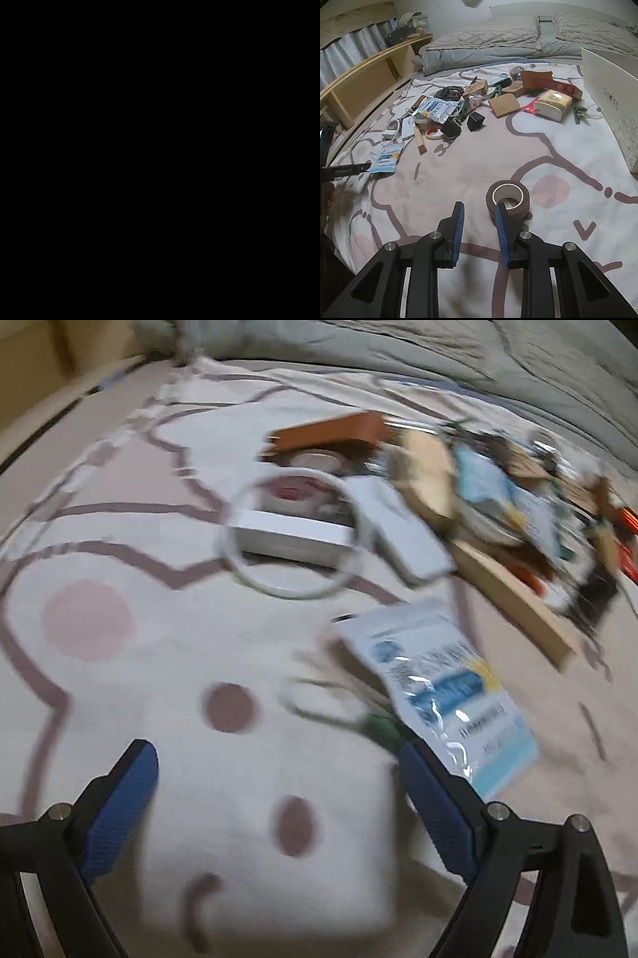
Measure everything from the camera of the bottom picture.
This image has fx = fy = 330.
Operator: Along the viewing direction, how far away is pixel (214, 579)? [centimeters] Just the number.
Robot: 16.5
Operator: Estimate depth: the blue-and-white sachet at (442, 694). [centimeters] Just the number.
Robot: 12.7
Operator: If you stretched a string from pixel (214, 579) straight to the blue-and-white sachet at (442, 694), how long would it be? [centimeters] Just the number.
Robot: 12.4
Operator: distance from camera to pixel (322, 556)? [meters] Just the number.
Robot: 0.176
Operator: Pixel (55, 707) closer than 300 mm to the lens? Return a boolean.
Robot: True
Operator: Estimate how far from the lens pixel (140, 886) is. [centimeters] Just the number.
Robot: 8.1
